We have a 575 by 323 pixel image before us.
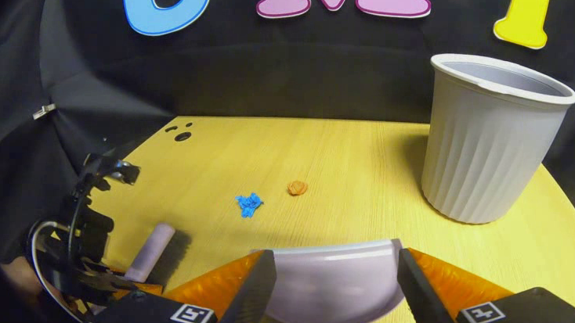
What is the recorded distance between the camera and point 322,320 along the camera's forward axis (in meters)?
0.241

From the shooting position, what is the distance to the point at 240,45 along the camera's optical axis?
54.3cm

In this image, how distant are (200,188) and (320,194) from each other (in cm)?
24.3

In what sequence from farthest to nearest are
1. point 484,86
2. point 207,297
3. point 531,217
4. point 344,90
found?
point 344,90
point 531,217
point 484,86
point 207,297

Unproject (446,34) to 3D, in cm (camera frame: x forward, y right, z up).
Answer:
(39.1, 32.9, 31.2)

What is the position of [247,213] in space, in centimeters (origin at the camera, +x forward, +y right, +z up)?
(41.3, -7.0, -9.9)

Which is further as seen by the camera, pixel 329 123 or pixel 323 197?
pixel 329 123

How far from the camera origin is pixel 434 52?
431 mm

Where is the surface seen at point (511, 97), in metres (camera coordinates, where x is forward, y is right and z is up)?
(0.178, 0.235, 0.076)

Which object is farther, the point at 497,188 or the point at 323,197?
the point at 323,197

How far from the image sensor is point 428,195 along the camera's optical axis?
35.4 centimetres

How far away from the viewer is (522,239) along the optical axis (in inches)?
9.65

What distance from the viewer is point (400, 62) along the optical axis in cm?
47.7

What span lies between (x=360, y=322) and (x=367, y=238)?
14.7cm

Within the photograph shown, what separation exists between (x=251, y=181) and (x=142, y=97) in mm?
566

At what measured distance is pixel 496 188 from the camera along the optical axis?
0.822 feet

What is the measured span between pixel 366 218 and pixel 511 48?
55.3 cm

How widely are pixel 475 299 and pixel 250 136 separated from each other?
0.617 m

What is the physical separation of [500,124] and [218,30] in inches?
24.14

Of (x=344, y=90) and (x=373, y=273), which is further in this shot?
(x=344, y=90)

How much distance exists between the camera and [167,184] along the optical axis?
20.26 inches

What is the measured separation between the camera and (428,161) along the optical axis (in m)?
0.348

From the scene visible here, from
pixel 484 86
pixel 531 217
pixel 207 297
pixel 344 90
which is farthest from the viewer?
pixel 344 90
